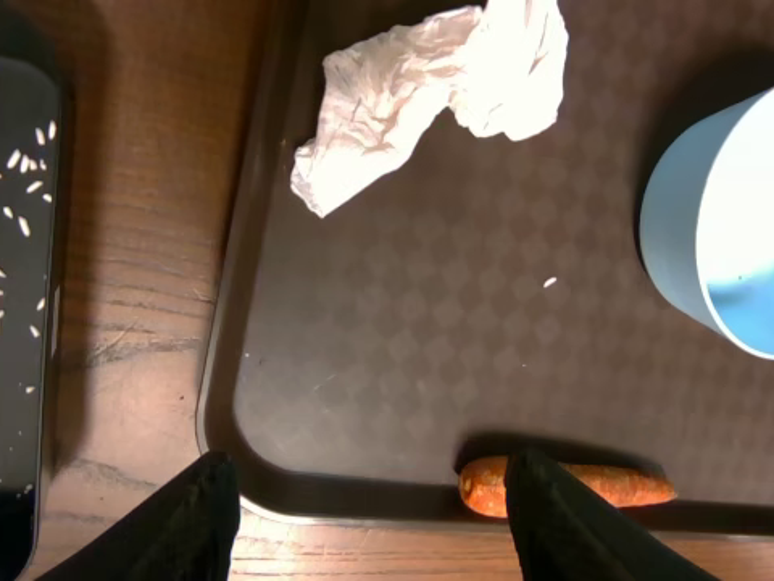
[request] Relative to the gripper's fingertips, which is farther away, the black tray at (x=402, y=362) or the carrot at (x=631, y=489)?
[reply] carrot
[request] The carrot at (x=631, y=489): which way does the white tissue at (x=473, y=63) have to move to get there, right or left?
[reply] right
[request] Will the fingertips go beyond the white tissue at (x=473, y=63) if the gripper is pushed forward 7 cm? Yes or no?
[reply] No.
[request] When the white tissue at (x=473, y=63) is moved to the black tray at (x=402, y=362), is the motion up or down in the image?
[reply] down
